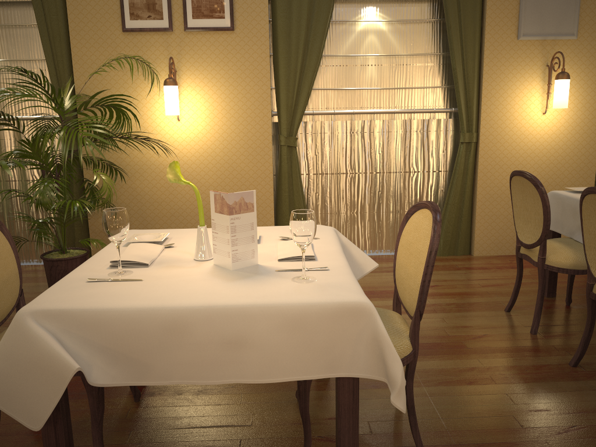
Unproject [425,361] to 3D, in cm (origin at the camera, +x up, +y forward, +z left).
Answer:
(-73, 274, -67)

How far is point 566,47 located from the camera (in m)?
4.45

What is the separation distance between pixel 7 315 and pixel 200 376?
1.08 m

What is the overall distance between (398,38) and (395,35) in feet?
0.13

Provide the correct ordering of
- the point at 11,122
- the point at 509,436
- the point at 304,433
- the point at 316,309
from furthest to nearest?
the point at 11,122 → the point at 509,436 → the point at 304,433 → the point at 316,309

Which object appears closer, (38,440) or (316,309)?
(316,309)

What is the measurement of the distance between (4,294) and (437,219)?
1.71 meters

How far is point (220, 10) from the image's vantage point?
14.0 feet

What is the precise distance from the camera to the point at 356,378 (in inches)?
62.8

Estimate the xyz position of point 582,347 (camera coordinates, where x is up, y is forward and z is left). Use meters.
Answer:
(-0.63, 2.60, -1.44)

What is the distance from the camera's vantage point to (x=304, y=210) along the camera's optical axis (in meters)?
1.69

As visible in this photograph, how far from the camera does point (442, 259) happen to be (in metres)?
4.68

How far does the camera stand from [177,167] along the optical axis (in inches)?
76.4

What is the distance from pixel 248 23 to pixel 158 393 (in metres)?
3.10

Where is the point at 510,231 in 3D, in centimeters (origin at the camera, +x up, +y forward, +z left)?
(-7, 476, -196)

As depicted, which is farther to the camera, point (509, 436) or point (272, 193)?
point (272, 193)

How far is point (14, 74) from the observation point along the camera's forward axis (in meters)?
4.53

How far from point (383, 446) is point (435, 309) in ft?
5.16

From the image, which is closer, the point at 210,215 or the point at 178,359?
the point at 178,359

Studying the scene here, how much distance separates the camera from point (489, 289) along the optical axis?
3.86 meters

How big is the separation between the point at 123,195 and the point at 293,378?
345 cm

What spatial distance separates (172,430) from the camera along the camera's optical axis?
7.11 ft

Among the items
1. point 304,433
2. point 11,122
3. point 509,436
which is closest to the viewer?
point 304,433
